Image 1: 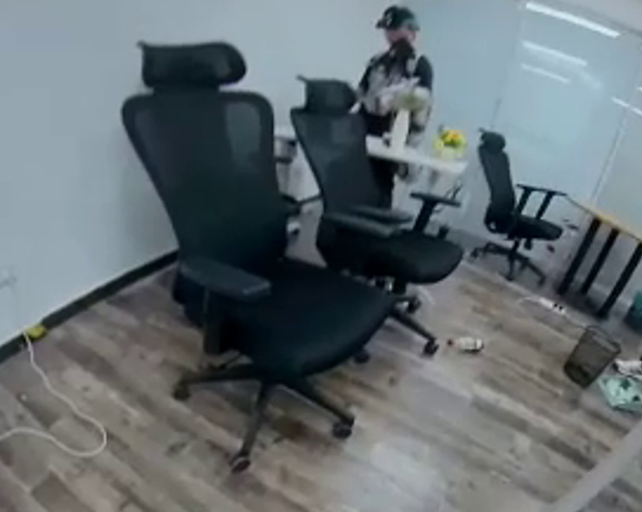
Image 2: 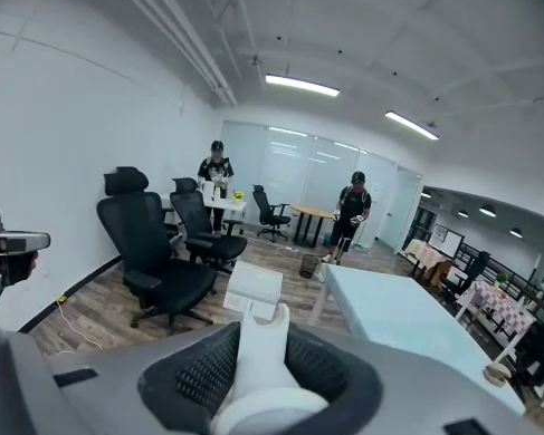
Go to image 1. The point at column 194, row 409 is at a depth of 112.5 cm.
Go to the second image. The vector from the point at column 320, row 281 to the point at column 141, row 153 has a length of 286.9 cm.
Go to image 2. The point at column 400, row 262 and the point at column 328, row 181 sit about 274.1 cm from each other.
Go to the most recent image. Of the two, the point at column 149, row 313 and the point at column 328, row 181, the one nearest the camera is the point at column 149, row 313.
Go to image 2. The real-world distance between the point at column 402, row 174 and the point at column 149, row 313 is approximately 564.1 cm.
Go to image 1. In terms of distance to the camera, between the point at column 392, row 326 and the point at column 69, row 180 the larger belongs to the point at column 392, row 326.
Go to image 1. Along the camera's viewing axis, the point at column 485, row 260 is 300.0 cm out.
